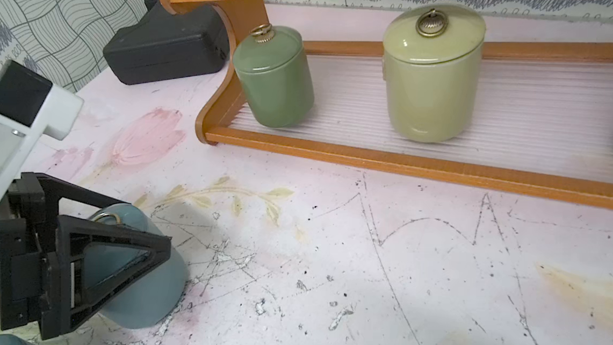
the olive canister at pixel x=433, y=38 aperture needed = 7.7cm.
